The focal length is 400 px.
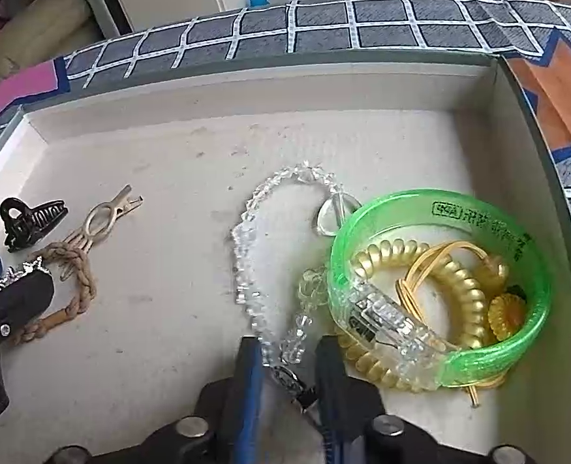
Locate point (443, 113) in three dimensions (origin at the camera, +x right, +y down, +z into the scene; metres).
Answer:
(0.079, -0.060, 0.184)

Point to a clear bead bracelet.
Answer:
[246, 225]

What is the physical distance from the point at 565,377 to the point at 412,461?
0.064m

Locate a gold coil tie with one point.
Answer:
(453, 290)

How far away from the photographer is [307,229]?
15.9 centimetres

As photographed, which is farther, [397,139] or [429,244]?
[397,139]

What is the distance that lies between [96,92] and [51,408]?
17.3cm

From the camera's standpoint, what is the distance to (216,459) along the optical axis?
0.072 meters

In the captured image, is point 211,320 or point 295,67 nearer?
point 211,320

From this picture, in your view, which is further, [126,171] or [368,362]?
[126,171]

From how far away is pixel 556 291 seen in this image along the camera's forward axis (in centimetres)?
10.6

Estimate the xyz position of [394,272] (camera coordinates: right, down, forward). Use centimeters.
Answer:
(3.9, 1.4, 14.0)

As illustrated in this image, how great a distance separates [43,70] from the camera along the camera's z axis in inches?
12.93

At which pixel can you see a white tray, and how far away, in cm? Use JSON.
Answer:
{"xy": [179, 104], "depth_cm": 20.8}

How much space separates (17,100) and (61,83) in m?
0.063

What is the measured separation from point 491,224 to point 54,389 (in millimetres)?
185

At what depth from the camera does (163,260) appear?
164mm

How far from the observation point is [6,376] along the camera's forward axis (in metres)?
0.145

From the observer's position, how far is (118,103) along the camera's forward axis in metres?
0.211

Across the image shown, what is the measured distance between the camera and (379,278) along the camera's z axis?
0.458 ft
